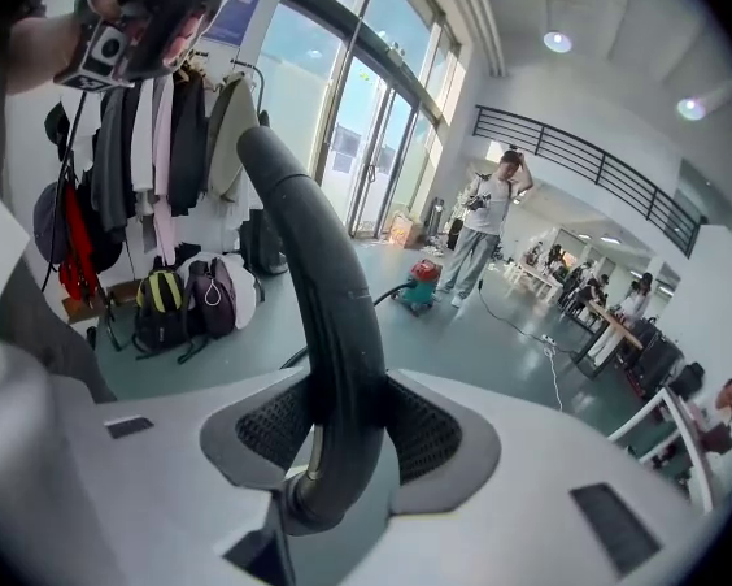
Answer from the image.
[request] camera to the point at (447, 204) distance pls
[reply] 465 centimetres from the camera.
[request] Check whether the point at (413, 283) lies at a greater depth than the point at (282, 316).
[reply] yes
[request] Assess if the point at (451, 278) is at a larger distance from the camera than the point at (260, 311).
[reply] yes
